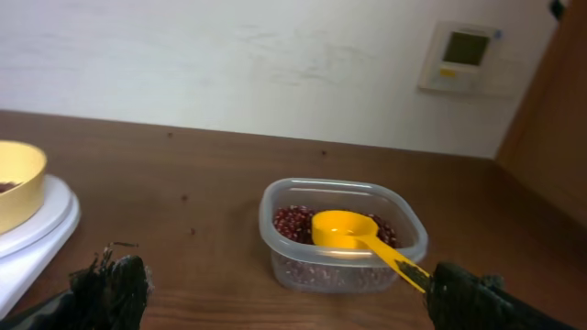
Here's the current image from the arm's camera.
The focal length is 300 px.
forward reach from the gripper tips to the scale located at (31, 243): 14.2 cm
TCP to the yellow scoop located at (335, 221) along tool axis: 19.4 cm
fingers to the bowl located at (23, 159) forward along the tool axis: 20.9 cm
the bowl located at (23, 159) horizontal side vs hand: left
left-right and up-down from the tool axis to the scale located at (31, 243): left by 23.9 cm, down by 10.7 cm
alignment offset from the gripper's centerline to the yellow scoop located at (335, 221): right by 4.6 cm, down by 11.7 cm
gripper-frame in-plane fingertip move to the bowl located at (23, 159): left by 28.1 cm, down by 5.2 cm
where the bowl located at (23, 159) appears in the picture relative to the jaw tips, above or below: above
